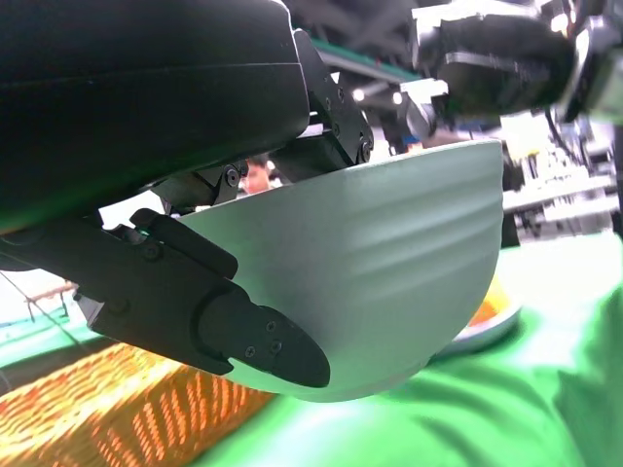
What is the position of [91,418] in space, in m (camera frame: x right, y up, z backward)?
(-0.134, -0.109, -0.223)

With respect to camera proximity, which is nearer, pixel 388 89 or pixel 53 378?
pixel 53 378

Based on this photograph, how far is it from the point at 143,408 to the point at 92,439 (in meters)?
0.033

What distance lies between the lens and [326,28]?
4.374 m

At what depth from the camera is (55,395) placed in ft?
1.173

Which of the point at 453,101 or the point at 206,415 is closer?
the point at 206,415

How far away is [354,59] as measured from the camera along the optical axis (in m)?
4.915

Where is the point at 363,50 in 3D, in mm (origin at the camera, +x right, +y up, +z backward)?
(575, 2338, -4820)

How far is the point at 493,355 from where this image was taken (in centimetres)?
32.1

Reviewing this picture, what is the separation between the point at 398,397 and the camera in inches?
11.42

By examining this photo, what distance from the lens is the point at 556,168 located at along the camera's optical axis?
6.744 feet

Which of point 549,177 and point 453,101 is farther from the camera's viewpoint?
point 549,177

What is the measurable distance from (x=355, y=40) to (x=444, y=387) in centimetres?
502.9

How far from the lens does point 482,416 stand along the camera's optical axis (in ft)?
0.818

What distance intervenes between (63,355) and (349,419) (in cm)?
73.1

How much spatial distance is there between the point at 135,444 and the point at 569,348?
338 mm

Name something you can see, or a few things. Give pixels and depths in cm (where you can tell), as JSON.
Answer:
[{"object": "plate", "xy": [487, 322], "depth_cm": 34.2}, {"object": "bowl", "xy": [389, 253]}]

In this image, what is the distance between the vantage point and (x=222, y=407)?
0.313 m
